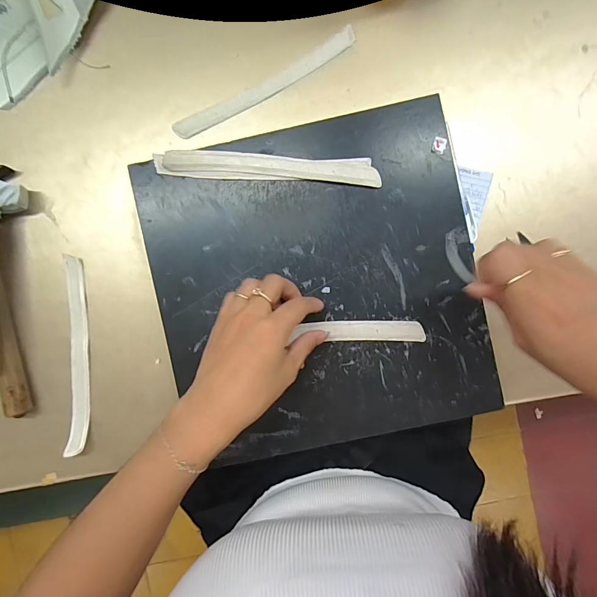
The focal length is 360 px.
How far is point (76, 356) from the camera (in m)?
0.368
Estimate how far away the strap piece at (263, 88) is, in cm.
36.4
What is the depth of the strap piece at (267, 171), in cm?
34.0
